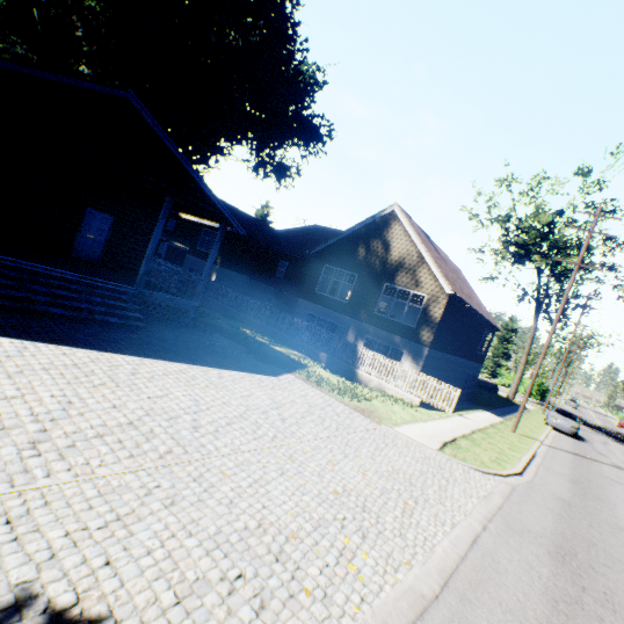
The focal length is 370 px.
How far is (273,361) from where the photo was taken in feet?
47.7

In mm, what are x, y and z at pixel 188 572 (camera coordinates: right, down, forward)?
(-1207, 2558, 3719)

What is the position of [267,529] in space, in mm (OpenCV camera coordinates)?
(-554, 2743, 4736)

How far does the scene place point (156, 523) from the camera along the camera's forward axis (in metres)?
4.22

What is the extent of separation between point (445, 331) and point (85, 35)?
2592cm

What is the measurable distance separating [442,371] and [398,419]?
498 inches

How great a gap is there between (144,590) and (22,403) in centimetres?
388

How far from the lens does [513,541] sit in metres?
6.90

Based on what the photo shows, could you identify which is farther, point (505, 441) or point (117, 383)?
point (505, 441)

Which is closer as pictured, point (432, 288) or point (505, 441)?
point (505, 441)

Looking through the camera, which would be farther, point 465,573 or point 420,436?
point 420,436

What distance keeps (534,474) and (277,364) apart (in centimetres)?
964

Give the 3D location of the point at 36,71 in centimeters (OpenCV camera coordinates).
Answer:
(-673, -591, 927)

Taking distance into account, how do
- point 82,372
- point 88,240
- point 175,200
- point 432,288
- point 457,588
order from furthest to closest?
point 432,288 > point 88,240 > point 175,200 > point 82,372 > point 457,588

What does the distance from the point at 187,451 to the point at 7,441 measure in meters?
2.28

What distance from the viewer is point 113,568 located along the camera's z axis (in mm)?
3480

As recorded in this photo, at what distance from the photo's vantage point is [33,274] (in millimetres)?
11045

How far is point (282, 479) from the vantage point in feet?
20.1

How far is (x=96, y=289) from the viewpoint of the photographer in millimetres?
12477

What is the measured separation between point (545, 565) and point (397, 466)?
307 cm

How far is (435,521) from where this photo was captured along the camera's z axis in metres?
6.57

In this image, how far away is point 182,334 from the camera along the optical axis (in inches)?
545

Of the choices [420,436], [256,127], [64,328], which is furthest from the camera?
[256,127]
